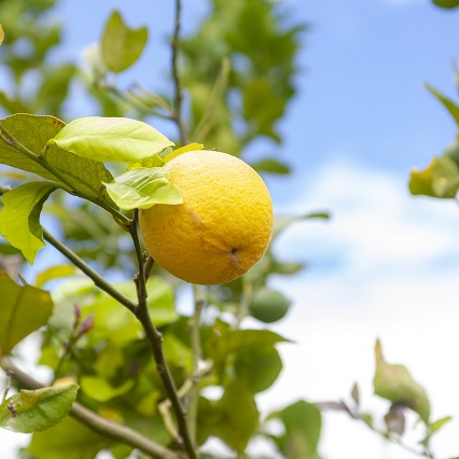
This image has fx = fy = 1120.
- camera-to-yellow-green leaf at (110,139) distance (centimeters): 55
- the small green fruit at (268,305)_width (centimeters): 3
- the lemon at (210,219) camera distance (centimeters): 57
